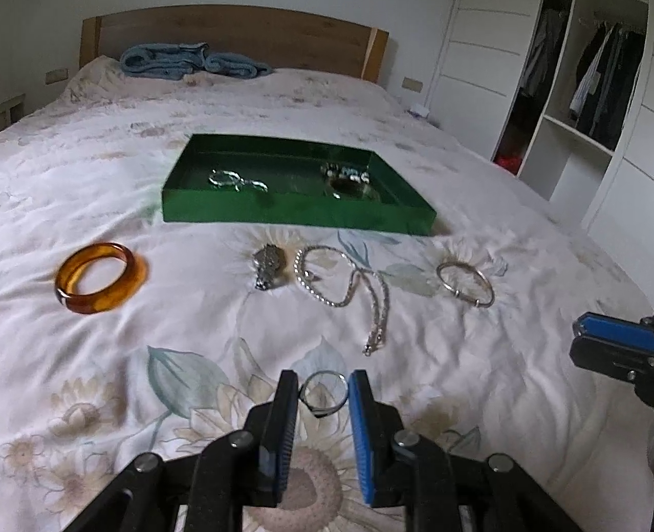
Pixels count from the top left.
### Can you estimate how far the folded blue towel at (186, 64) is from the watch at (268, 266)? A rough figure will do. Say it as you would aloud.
one hundred forty-four centimetres

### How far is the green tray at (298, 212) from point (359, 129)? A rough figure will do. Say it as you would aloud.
fifty-eight centimetres

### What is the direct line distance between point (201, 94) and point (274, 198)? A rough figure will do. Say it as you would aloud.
ninety-nine centimetres

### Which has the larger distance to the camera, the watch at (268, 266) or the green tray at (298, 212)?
the green tray

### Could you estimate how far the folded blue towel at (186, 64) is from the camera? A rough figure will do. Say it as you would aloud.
one hundred fifteen centimetres

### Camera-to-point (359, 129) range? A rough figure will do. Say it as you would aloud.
seventy-eight centimetres

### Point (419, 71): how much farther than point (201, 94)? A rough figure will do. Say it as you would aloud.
ninety-three centimetres

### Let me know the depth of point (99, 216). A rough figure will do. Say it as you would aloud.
twenty-six centimetres

